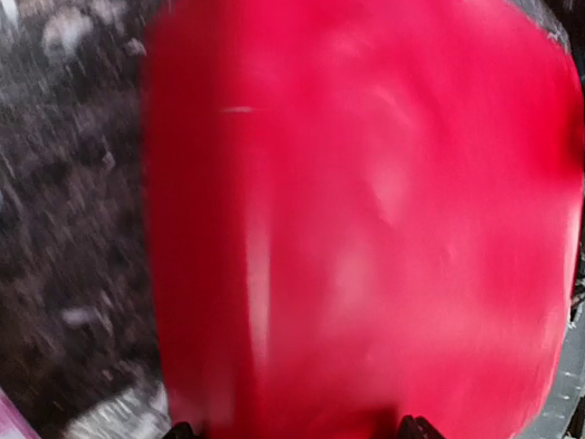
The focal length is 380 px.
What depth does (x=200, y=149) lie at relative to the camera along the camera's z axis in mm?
61

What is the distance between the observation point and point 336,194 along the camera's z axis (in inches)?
2.50

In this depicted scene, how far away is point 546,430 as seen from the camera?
0.429 metres

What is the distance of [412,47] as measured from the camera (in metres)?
0.073

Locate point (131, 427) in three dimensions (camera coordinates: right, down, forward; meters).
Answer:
(-0.053, 0.068, 0.106)

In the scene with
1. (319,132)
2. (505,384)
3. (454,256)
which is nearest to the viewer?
(319,132)

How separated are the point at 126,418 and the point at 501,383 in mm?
128

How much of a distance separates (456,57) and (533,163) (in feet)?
0.180

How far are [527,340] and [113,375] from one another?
5.75 inches

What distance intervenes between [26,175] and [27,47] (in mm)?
37

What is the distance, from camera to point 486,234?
93 millimetres

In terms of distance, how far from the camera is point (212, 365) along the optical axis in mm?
62

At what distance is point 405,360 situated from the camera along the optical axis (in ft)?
0.250

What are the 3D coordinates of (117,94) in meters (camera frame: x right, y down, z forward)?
(-0.050, -0.037, 0.099)

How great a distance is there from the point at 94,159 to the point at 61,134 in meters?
0.012

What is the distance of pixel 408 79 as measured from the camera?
73 mm

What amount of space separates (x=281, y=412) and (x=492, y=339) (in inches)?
2.98

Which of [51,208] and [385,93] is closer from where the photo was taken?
[385,93]

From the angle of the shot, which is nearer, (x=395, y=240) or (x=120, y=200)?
(x=395, y=240)

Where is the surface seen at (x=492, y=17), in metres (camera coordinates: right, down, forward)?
(0.061, -0.062, 0.095)

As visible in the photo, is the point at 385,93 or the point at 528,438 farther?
the point at 528,438

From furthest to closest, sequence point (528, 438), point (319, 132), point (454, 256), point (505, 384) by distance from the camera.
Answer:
point (528, 438)
point (505, 384)
point (454, 256)
point (319, 132)

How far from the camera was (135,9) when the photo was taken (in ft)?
0.324
